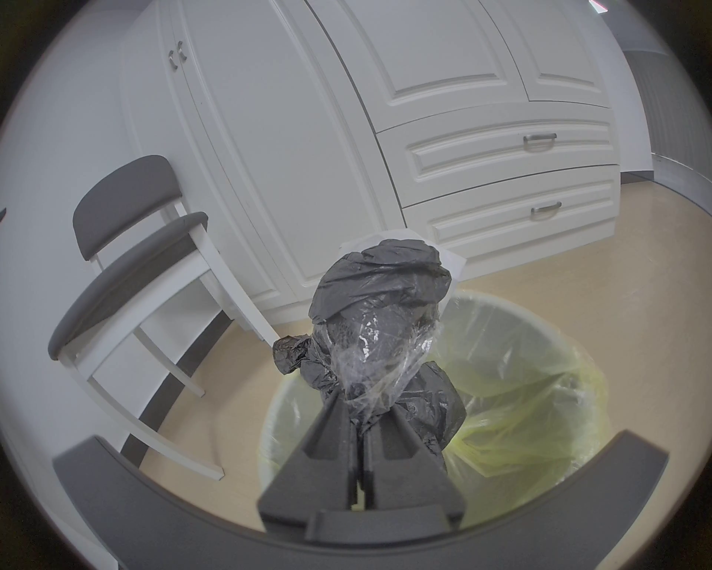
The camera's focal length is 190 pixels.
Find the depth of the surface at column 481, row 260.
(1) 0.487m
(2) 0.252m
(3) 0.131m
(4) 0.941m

1

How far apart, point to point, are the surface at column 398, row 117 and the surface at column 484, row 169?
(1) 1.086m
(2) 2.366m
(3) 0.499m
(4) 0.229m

4

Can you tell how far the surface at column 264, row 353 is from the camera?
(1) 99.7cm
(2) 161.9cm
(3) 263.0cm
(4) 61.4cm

4

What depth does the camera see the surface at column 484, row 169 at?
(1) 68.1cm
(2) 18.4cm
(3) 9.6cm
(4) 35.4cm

4

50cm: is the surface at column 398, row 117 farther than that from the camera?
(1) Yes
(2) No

2

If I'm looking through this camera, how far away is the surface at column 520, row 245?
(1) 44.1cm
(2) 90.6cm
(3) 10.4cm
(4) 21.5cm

1

